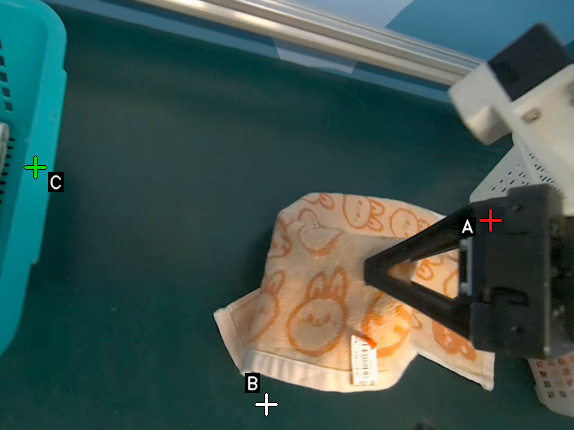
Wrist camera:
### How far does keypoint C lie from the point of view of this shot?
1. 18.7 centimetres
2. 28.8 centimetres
1

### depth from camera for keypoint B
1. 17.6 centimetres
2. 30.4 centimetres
2

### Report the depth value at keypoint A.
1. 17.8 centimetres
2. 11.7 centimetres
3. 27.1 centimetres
1

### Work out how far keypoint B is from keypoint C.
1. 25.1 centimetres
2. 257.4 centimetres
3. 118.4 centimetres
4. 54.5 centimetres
1

